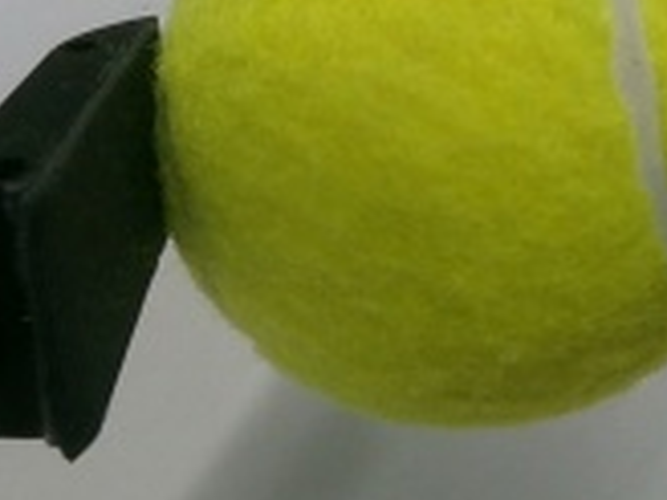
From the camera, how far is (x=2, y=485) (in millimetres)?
156

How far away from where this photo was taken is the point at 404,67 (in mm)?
79

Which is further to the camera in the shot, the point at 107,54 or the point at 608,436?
the point at 608,436

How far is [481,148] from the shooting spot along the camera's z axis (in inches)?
3.10

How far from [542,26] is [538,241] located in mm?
20

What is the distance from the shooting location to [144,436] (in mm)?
162

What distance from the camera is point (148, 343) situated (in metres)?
0.170

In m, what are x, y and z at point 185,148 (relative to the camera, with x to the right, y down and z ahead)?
(-0.016, -0.011, 0.096)

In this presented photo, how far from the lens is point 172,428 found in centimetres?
16.3

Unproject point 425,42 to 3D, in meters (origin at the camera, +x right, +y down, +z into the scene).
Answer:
(0.008, -0.019, 0.078)

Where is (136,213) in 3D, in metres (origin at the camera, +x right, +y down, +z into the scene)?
(-0.021, -0.004, 0.098)

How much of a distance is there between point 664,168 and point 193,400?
107 millimetres

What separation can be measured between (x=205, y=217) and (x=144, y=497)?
0.078 meters

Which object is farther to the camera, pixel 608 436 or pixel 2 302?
pixel 608 436

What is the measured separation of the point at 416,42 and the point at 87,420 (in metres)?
0.047

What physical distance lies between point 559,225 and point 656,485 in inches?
4.11

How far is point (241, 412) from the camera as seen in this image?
0.541 ft

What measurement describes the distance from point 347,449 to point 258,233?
0.269 ft

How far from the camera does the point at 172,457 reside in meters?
0.160

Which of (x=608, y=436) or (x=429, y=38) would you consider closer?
(x=429, y=38)

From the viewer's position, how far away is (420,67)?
3.09 inches
